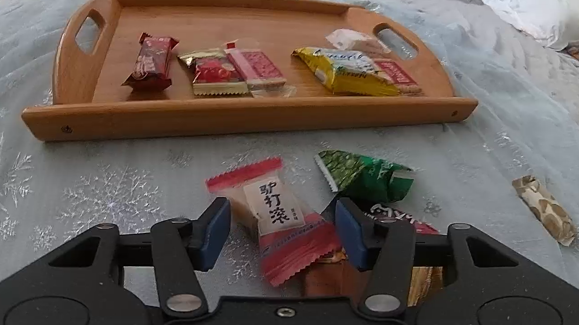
the green packet at x=354, y=176 is the destination; in depth from the camera, the yellow packet at x=344, y=72 goes closer
Sliding the red packet at x=293, y=235 over to the red-and-gold packet at x=150, y=74 would move it in the image in this vertical direction: up.
Left/right direction to push the red packet at x=293, y=235 to the red-and-gold packet at x=150, y=74: left.
Pushing the red packet at x=293, y=235 to the yellow packet at x=344, y=72 moves it, in depth from the camera, farther
Compared with the red packet at x=293, y=235, the red-and-gold packet at x=150, y=74 is, in distance from the camera, farther.
